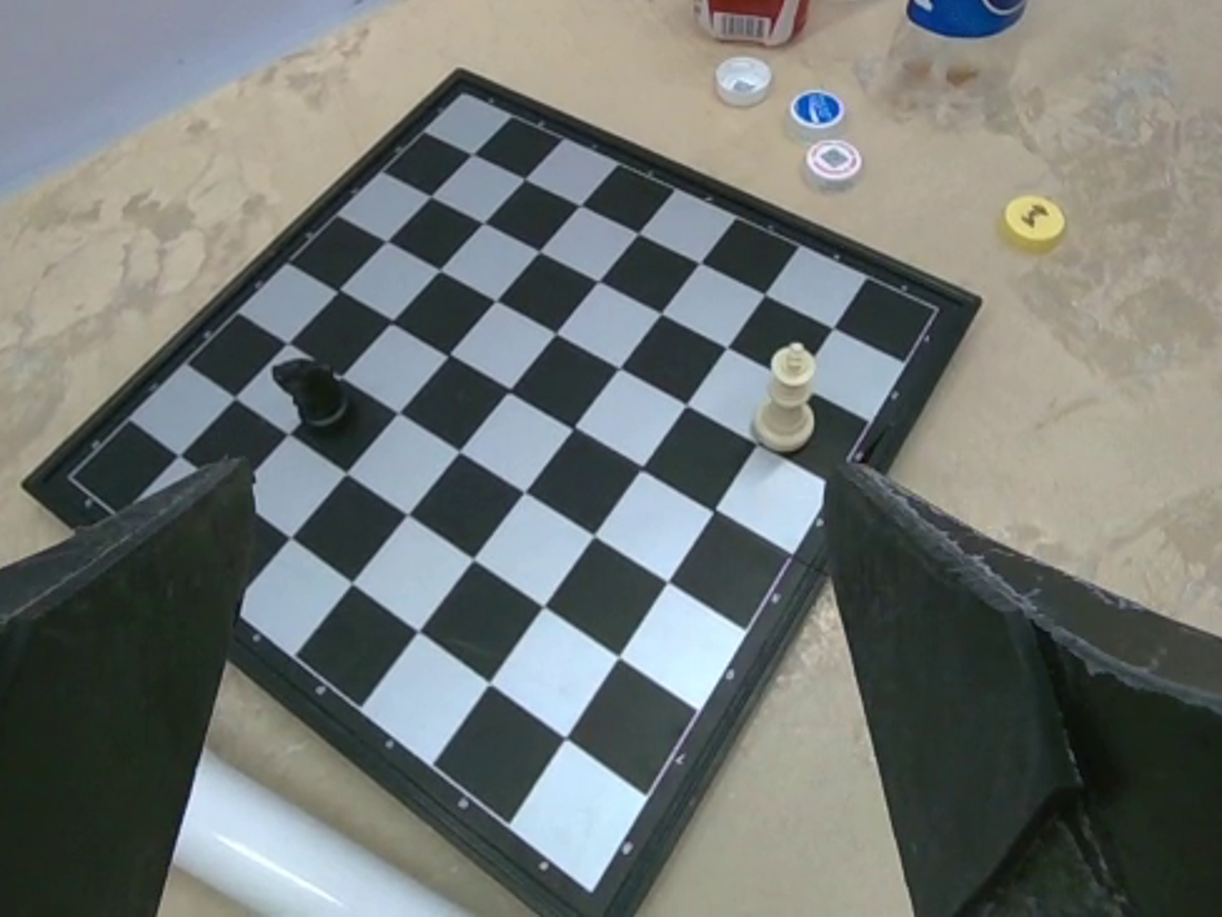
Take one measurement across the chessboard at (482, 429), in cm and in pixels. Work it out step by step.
Real span: about 31.5 cm
Edge pixels: (313, 728), (641, 151)
Span in pixels = sqrt((641 - 313)^2 + (728 - 151)^2) = 664 px
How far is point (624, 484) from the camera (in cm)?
41.2
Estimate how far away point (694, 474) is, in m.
0.412
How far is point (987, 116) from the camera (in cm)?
54.6
